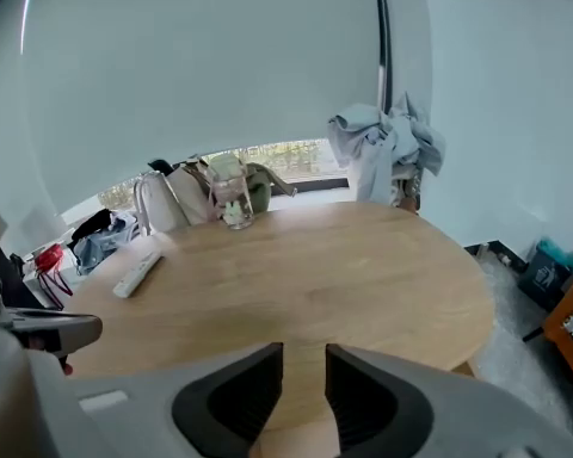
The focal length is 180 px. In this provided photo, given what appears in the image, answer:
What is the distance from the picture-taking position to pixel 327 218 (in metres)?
0.462

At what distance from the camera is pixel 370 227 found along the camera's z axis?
0.403 metres

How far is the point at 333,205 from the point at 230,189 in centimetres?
29.4

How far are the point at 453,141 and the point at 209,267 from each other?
892 millimetres

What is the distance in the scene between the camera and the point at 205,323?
0.751 ft

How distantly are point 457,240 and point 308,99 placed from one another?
3.407ft

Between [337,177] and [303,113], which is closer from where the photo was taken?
[303,113]

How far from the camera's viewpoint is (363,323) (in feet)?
0.649

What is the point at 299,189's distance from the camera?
861mm

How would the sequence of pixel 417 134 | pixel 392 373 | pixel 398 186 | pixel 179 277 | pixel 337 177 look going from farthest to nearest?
1. pixel 337 177
2. pixel 398 186
3. pixel 417 134
4. pixel 179 277
5. pixel 392 373

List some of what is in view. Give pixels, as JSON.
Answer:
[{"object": "drawer", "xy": [295, 456]}]

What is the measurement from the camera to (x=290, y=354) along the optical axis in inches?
7.02

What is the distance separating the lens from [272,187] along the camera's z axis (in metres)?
0.802

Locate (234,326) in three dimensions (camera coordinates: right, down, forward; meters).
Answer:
(-0.074, 0.131, 0.222)

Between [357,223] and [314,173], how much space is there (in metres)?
0.564

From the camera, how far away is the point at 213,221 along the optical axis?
1.787 feet

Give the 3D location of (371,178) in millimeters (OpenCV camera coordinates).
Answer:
(250, -157, 500)

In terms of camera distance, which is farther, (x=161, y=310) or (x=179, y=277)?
(x=179, y=277)
